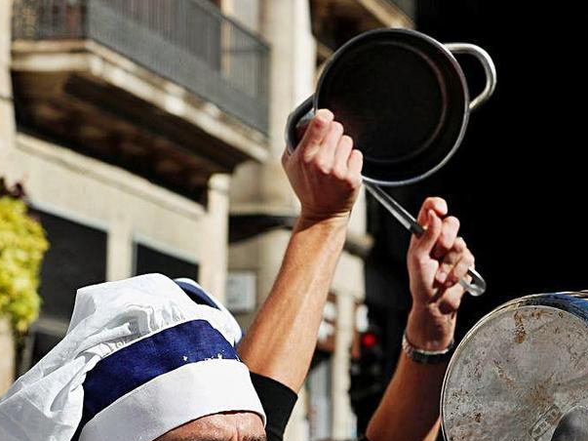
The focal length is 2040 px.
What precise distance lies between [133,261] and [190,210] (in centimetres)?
194

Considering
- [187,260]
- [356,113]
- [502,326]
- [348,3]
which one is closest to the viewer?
[502,326]

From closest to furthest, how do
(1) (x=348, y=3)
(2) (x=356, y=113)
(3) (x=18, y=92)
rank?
(2) (x=356, y=113)
(3) (x=18, y=92)
(1) (x=348, y=3)

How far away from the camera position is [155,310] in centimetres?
311

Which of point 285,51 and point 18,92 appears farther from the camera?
point 285,51

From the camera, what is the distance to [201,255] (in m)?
20.9

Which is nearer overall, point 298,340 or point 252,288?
point 298,340

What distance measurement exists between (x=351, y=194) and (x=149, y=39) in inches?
570

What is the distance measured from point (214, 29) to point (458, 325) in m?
12.5

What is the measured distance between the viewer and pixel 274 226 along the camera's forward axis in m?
23.6

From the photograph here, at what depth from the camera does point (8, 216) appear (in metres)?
11.0

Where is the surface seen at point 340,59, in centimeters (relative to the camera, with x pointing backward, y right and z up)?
(-338, 8, 27)

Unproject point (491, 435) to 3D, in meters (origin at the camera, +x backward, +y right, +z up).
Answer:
(-2.79, 0.27, -0.29)

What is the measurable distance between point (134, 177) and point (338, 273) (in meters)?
6.64

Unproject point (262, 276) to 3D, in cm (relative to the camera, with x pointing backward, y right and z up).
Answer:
(-2353, -36, -65)

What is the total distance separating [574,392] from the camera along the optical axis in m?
2.66

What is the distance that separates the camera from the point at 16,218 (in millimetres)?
10967

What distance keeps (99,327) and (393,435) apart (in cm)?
79

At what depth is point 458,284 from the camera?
3574mm

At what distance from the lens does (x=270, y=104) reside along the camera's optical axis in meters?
23.0

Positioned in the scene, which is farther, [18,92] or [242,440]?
[18,92]

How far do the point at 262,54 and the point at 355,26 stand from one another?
4198mm

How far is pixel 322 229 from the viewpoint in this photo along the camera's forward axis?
3.56 metres
